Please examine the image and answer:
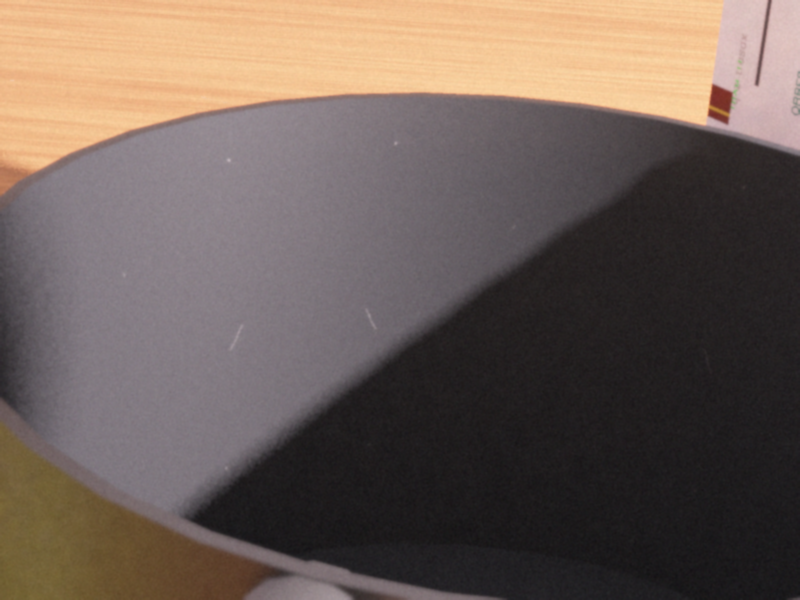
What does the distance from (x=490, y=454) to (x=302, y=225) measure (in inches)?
2.95

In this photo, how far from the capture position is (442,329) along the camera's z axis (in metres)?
0.470

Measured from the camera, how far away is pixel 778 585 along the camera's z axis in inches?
18.22

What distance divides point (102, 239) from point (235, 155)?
0.120ft

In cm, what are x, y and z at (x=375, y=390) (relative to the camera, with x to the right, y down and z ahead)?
(-0.6, 2.1, 47.4)

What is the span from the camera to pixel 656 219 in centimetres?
45.3

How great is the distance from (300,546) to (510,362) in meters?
0.066

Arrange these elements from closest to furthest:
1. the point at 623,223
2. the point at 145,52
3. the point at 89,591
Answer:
the point at 89,591 < the point at 623,223 < the point at 145,52

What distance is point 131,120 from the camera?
0.740m

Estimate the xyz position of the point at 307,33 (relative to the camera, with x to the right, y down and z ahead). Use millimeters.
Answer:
(-37, -108, 842)

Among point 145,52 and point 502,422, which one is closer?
point 502,422

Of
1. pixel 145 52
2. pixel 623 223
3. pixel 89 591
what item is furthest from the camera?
pixel 145 52

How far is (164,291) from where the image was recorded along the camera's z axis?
0.434 m

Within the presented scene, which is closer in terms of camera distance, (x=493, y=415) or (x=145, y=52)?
(x=493, y=415)

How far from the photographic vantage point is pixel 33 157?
70.2 centimetres

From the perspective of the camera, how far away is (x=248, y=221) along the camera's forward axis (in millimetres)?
443

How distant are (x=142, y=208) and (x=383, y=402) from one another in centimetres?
8.3

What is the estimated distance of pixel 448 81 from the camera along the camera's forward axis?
802 millimetres

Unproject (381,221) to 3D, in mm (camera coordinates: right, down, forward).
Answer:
(-4, -17, 456)

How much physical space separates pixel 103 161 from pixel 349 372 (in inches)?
3.50

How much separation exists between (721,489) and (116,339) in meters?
0.140

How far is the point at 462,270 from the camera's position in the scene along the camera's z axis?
0.464 meters
